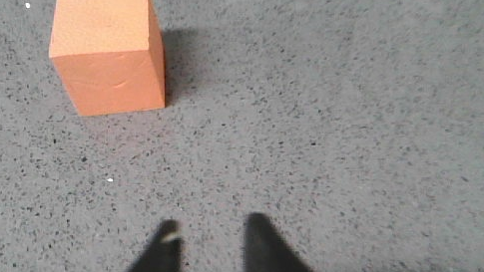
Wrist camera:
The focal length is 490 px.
Give the lateral move that would center the gripper on the orange cube.
A: right by 6.7 centimetres
B: left by 6.7 centimetres
B: left by 6.7 centimetres
Along the line the hand is pointing, how far ahead of the fingertips does the orange cube lie?
A: 4.6 centimetres
B: 19.2 centimetres
C: 9.4 centimetres
D: 39.2 centimetres
B: 19.2 centimetres
